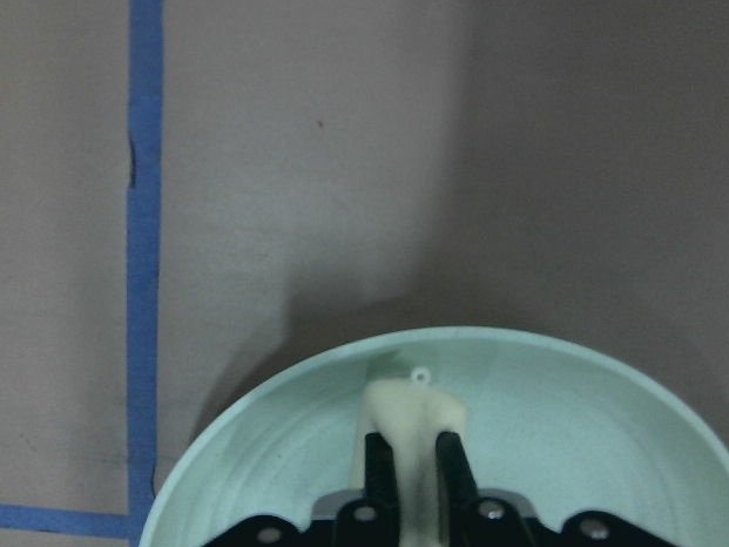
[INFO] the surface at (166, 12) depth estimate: 16 cm
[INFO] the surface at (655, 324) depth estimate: 18 cm
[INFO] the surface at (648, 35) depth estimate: 16 cm
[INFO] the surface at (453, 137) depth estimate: 16 cm
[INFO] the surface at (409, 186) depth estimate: 17 cm
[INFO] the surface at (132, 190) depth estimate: 17 cm
